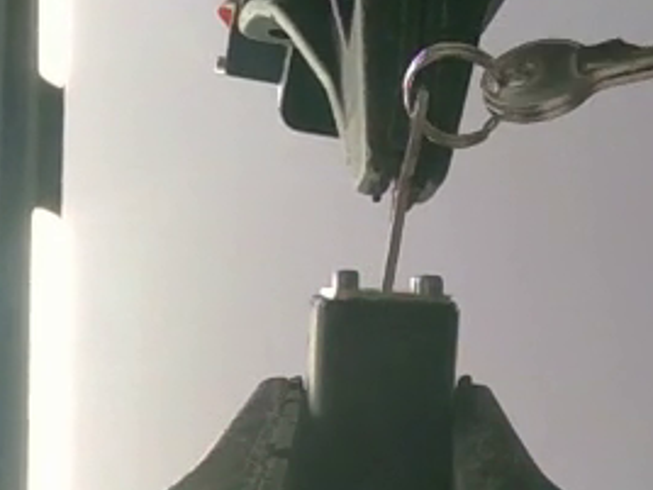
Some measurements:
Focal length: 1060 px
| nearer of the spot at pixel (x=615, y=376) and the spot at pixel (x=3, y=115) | the spot at pixel (x=615, y=376) |
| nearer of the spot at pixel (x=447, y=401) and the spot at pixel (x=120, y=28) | the spot at pixel (x=447, y=401) |
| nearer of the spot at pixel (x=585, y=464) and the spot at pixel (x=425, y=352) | the spot at pixel (x=425, y=352) |
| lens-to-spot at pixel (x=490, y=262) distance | 83.7 centimetres |
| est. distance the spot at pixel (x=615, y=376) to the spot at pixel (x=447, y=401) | 68.5 centimetres |
